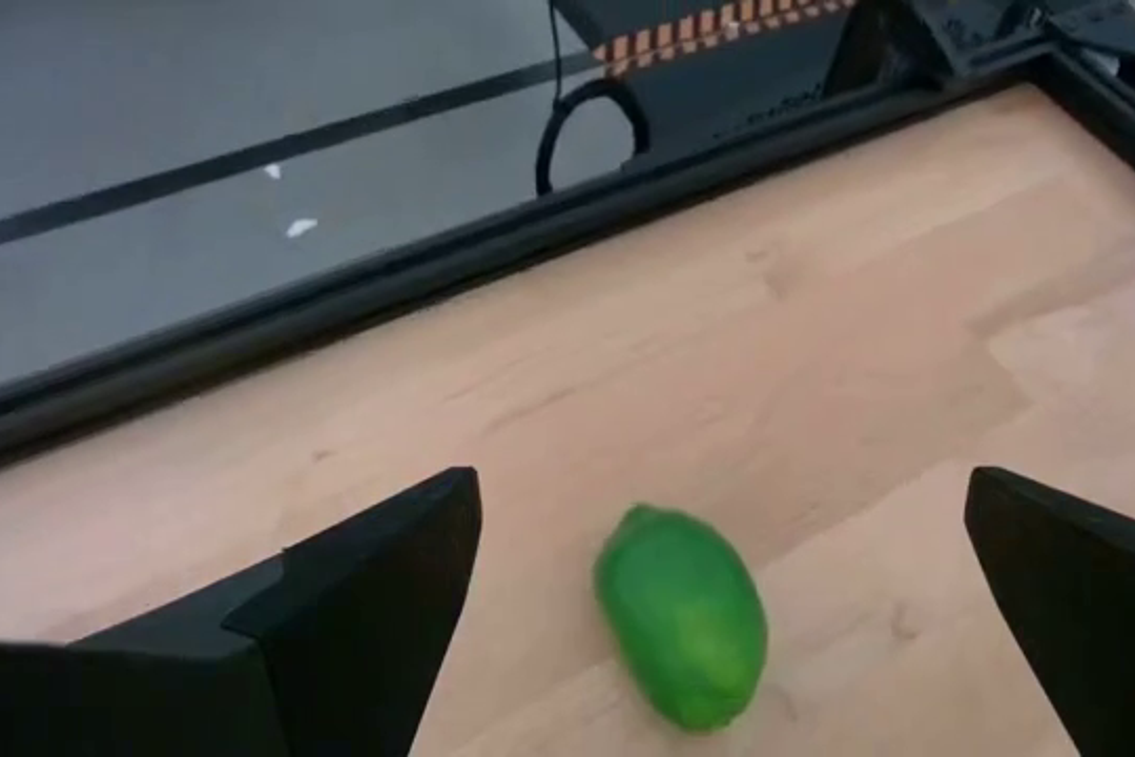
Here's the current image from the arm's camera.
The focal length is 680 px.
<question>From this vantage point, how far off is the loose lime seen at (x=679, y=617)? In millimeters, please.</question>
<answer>190 millimeters.</answer>
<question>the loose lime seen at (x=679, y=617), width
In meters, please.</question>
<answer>0.043 meters.</answer>
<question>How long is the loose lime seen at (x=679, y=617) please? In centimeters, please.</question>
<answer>6.7 centimeters.</answer>
